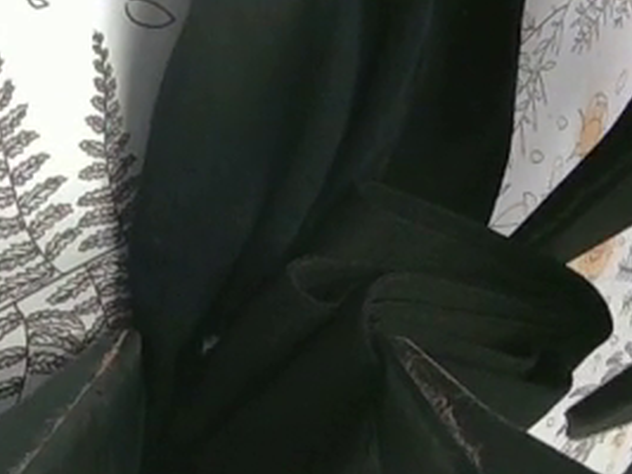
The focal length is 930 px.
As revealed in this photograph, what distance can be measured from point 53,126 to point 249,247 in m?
0.035

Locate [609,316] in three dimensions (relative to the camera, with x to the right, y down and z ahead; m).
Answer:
(0.058, 0.016, 0.189)

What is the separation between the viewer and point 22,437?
9.6 centimetres

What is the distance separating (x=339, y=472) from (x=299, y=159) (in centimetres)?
5.1

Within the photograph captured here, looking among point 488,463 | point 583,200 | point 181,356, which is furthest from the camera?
point 583,200

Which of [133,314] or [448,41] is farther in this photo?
[448,41]

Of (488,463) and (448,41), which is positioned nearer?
(488,463)

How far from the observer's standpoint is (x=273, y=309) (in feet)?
0.463

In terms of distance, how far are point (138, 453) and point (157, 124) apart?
5.1 centimetres

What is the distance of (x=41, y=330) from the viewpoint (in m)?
0.137

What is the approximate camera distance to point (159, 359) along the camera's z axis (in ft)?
0.469

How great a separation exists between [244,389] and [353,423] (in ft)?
0.060

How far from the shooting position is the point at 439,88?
0.579 ft

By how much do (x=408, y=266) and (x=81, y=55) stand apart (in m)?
0.063

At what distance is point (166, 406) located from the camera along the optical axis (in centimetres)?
14.5

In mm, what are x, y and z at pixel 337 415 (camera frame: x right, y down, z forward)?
(3, 28, 147)

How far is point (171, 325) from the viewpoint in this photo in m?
0.142

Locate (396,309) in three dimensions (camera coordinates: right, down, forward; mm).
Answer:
(13, 12, 151)

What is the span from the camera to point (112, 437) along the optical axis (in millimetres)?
120

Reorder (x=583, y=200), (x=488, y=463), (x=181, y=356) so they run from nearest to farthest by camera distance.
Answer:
(x=488, y=463) < (x=181, y=356) < (x=583, y=200)

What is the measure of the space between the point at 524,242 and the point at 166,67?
0.076m

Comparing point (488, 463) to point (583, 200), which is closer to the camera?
point (488, 463)

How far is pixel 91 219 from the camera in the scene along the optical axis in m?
0.140
